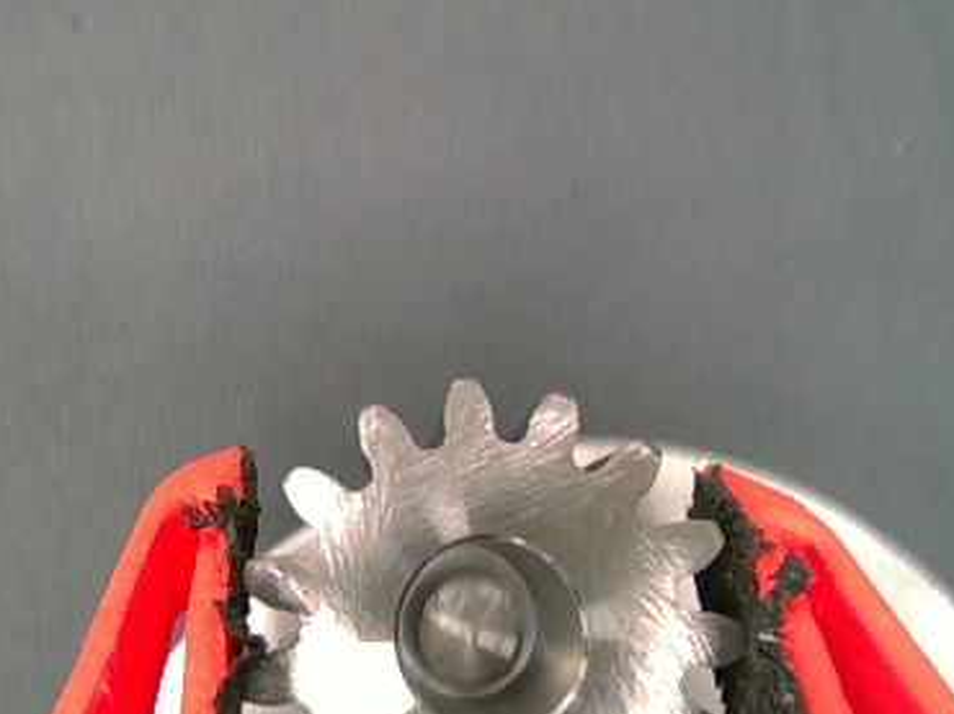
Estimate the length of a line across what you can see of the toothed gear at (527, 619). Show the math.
Actual size: about 3.4 cm
Opposite edges: (300, 619), (723, 619)
Size in the image = 723 - 300 = 423 px
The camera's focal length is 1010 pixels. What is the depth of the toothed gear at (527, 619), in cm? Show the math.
Distance from the camera = focal length * actual size / size in the image = 1010 * 3.4 / 423 = 8.1 cm
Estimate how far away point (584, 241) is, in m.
0.146
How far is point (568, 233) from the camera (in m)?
0.146
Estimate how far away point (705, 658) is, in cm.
7.9
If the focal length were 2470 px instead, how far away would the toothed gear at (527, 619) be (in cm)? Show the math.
Distance from the camera = focal length * actual size / size in the image = 2470 * 3.4 / 423 = 19.9 cm
